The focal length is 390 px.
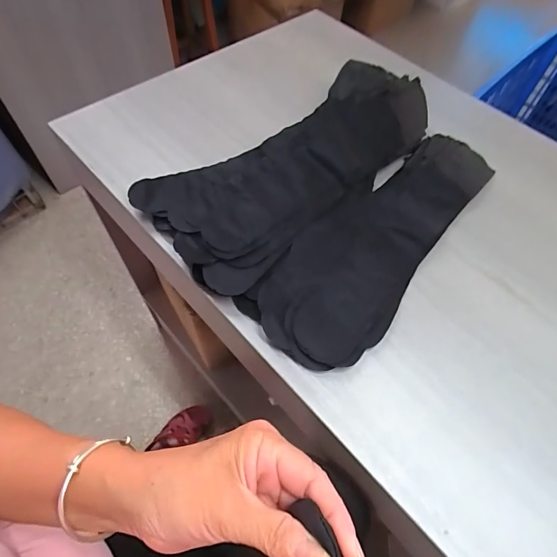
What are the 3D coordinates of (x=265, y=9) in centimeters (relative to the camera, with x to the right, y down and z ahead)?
(-5.6, -116.5, 167.2)

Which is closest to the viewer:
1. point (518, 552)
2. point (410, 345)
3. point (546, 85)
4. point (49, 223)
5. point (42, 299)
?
point (518, 552)

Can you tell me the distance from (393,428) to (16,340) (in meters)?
1.15

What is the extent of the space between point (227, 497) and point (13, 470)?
6.01 inches

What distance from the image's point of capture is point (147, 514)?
8.33 inches

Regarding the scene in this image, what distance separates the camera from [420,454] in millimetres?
384

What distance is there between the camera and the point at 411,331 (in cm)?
44.8

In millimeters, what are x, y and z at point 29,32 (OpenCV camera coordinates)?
(-689, -682, 1068)

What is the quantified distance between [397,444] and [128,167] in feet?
1.60

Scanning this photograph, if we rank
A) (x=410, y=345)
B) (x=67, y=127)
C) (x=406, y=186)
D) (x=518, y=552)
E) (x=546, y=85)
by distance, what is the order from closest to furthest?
(x=518, y=552), (x=410, y=345), (x=406, y=186), (x=67, y=127), (x=546, y=85)

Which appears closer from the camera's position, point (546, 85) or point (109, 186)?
point (109, 186)

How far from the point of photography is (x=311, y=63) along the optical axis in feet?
2.26

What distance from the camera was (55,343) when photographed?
1.12m

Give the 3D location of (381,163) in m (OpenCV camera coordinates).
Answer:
(0.149, -0.167, 0.561)

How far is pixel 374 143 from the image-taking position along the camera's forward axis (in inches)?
21.42

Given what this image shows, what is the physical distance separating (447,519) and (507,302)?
0.851 ft

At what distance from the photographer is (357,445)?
0.39m

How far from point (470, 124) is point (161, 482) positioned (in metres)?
0.63

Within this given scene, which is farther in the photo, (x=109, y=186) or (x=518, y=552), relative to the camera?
(x=109, y=186)

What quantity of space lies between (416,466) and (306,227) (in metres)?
0.29

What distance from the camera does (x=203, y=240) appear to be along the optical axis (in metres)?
0.46

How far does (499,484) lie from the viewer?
1.219ft
